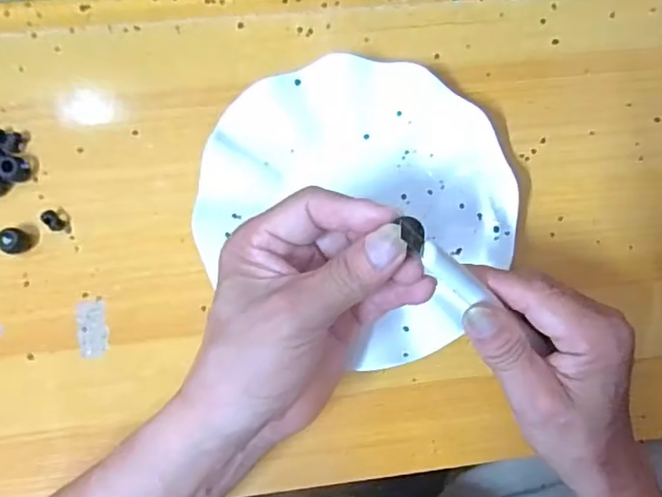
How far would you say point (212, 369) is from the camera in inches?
10.65

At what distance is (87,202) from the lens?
39.3cm

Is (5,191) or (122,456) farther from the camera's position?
(5,191)

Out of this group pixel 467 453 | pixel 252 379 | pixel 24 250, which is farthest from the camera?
pixel 24 250

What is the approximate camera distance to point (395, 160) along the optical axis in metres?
0.38

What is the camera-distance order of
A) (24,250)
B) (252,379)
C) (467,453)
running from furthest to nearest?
(24,250)
(467,453)
(252,379)

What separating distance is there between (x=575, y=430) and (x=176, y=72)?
322mm

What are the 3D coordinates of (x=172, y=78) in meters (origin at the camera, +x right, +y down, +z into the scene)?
(-0.095, -0.105, 0.403)

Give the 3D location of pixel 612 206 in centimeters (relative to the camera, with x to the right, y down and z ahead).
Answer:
(18.3, -2.8, 36.0)

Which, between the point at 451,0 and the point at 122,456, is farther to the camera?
the point at 451,0

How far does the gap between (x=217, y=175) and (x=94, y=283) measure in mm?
99

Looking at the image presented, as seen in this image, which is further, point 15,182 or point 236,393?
point 15,182

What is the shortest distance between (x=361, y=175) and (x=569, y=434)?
201mm

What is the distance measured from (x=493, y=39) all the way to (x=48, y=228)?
11.93 inches

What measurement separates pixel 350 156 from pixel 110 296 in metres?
0.17

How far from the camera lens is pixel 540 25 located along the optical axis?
389mm

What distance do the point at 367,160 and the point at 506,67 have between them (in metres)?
0.11

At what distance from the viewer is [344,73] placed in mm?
371

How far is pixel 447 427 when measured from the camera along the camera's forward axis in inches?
13.55

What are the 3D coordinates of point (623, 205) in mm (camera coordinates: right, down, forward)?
(191, -29, 360)

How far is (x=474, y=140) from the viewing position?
357mm

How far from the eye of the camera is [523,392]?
26.9cm

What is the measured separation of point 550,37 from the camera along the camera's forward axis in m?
0.39
